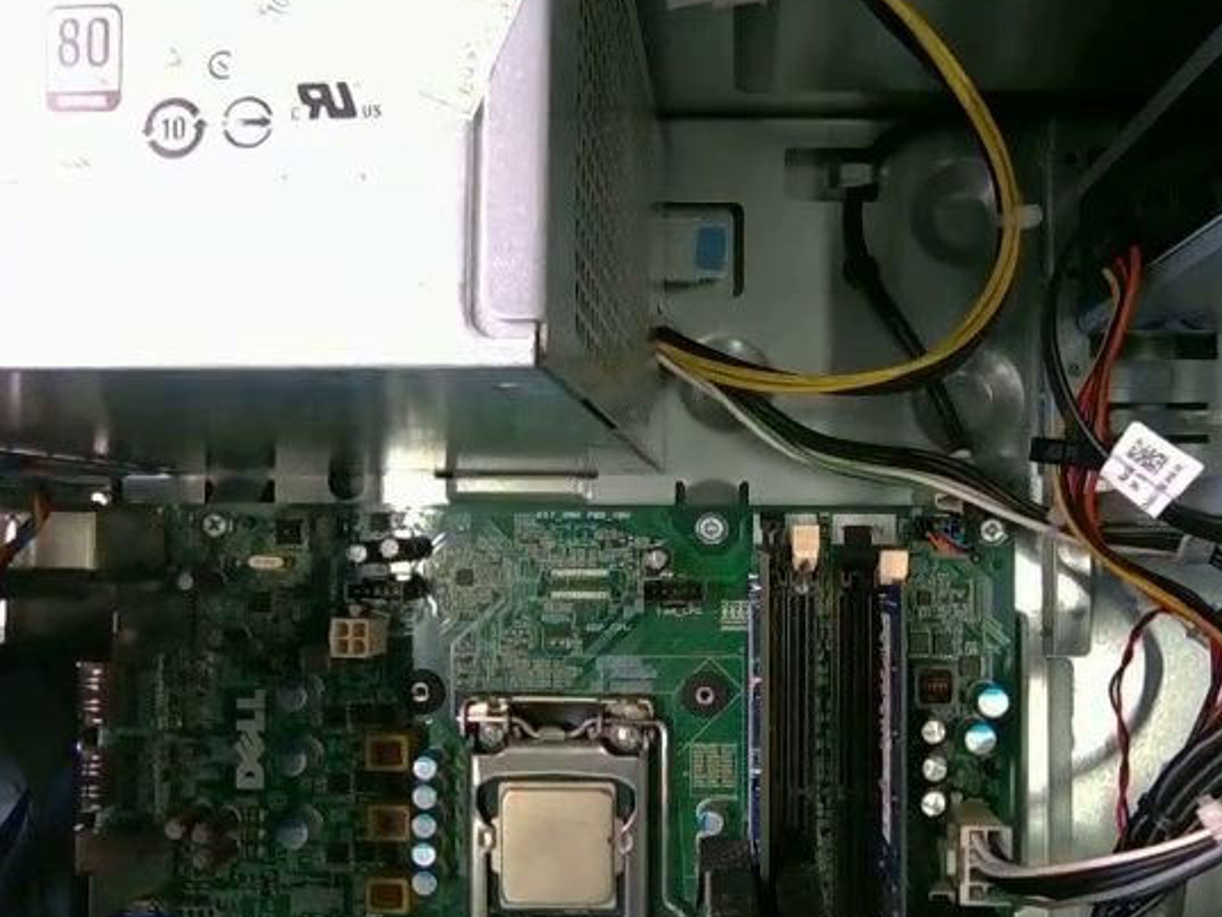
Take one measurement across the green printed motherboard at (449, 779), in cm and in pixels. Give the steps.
Actual size ~ 23.9 cm
Edge pixels: (96, 782), (1013, 775)
Apparent size = sqrt((1013 - 96)**2 + (782 - 775)**2) = 917 px
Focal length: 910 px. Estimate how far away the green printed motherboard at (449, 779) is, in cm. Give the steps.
Distance from the camera = focal length * actual size / apparent size = 910 * 23.9 / 917 = 23.7 cm
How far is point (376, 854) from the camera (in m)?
0.23
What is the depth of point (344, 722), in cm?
23.7
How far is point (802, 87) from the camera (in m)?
0.23
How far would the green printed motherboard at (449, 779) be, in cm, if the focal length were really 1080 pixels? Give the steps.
Distance from the camera = focal length * actual size / apparent size = 1080 * 23.9 / 917 = 28.1 cm
